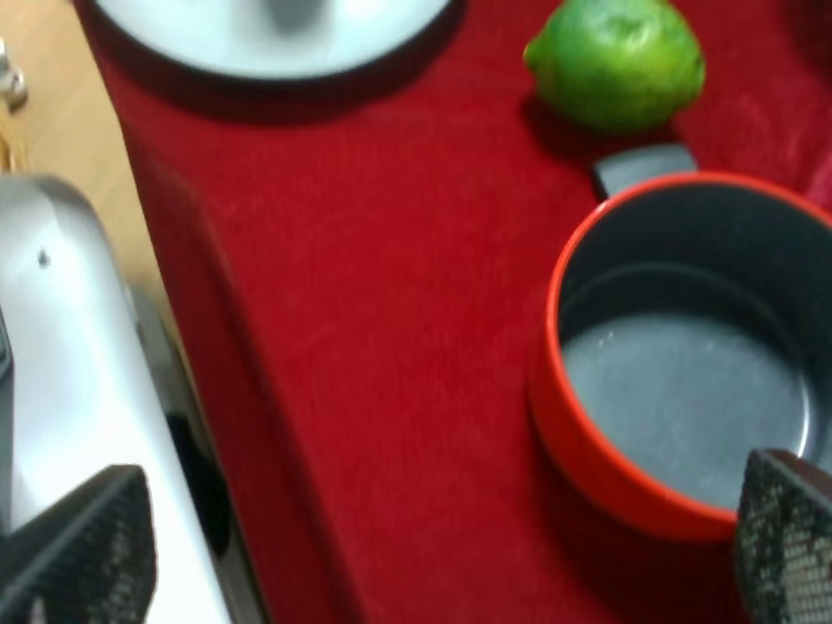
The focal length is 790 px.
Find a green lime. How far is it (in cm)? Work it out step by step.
Position in the image: (616, 64)
Endpoints: (528, 66), (703, 66)
Size in the image = 703 - 528 = 175 px
Real size: about 8.5 cm
Depth = focal length * real size / size in the image = 790 * 8.5 / 175 = 38.4 cm
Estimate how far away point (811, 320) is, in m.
0.364
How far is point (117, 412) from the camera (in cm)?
51.7
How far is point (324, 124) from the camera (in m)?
0.419
